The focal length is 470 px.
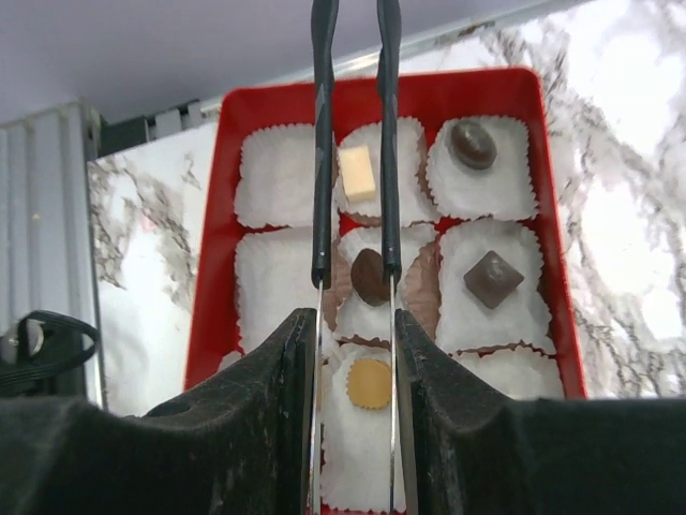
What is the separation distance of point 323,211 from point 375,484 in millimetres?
182

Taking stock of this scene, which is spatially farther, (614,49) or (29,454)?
(614,49)

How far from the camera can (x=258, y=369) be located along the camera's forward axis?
0.094 m

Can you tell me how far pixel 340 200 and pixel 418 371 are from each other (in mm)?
234

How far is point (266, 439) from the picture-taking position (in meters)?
0.075

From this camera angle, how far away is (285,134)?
0.335m

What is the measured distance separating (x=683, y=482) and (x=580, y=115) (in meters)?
0.353

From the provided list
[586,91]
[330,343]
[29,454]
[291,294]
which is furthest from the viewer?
[586,91]

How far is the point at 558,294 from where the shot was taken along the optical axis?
236 mm

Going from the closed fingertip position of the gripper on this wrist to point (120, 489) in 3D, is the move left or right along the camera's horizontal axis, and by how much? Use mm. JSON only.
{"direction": "left", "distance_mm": 23}

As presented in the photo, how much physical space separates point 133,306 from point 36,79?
0.672 feet

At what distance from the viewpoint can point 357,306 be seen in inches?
11.48

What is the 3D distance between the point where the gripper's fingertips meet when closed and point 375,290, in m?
0.139

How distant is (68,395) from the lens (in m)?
0.312

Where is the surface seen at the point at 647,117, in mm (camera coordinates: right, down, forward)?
(217, -100, 316)

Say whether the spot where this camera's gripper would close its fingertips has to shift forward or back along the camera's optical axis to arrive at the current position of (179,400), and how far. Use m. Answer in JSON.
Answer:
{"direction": "back", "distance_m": 0.070}

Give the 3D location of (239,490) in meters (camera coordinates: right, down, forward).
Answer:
(-0.014, 0.031, 0.062)

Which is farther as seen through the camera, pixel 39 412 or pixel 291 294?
pixel 291 294

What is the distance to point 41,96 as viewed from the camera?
39.6cm

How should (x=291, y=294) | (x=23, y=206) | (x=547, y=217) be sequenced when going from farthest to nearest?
(x=23, y=206), (x=291, y=294), (x=547, y=217)

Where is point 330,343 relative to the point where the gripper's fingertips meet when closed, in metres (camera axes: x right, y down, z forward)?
(-0.011, 0.033, 0.135)

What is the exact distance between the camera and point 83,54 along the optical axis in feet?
1.211

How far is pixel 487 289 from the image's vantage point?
273 millimetres

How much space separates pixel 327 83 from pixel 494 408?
118 millimetres

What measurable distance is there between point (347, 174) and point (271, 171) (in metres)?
0.053

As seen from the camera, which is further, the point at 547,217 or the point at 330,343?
the point at 330,343

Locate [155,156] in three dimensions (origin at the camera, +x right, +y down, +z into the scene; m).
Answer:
(-0.146, -0.080, 0.375)
